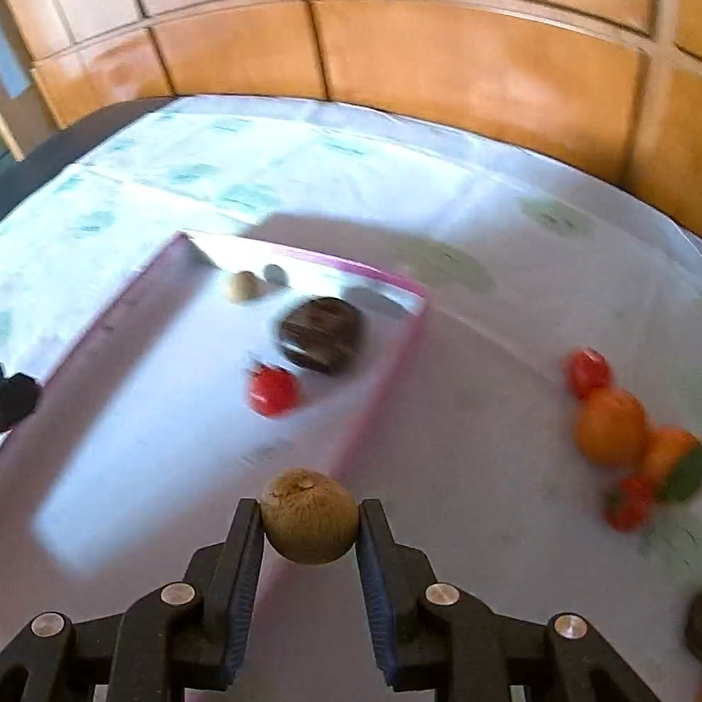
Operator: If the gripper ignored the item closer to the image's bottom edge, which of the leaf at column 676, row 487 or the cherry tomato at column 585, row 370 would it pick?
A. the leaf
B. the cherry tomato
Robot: B
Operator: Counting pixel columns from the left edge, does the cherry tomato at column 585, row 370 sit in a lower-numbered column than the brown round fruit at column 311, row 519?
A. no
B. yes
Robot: A
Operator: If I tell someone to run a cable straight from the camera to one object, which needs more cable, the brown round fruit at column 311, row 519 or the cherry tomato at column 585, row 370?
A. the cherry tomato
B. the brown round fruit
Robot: A
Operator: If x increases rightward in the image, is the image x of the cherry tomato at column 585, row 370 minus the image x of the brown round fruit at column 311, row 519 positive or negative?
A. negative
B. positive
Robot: B
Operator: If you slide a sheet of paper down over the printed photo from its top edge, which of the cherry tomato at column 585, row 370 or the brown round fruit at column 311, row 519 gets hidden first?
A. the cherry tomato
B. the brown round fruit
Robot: A
